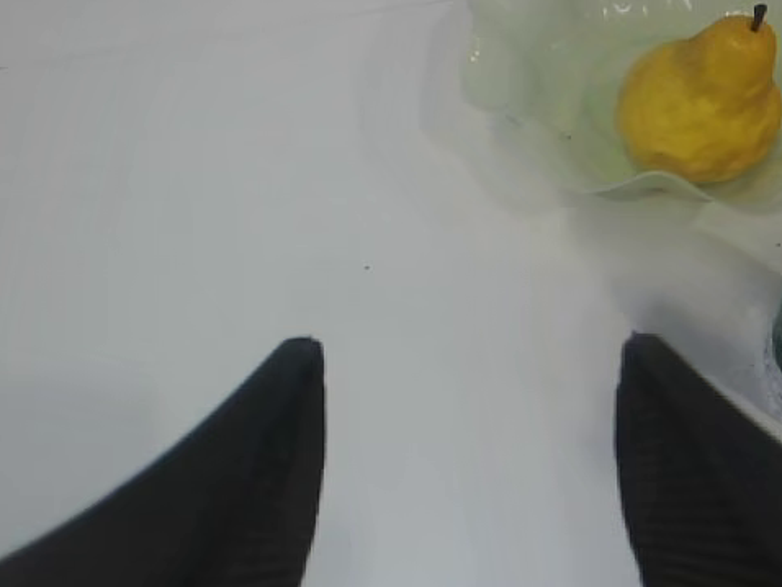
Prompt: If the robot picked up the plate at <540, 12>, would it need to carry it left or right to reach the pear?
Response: Right

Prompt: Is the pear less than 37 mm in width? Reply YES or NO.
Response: NO

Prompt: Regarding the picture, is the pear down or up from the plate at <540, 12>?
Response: Down

